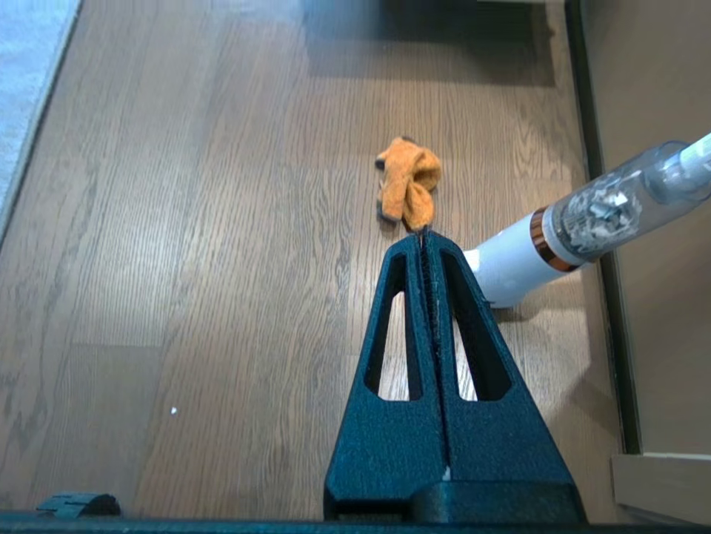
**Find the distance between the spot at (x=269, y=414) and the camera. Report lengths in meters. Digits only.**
0.640

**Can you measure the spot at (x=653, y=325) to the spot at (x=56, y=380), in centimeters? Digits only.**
77.9

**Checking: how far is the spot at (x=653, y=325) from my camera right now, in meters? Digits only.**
0.552

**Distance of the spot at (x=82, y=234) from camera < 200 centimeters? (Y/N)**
Y

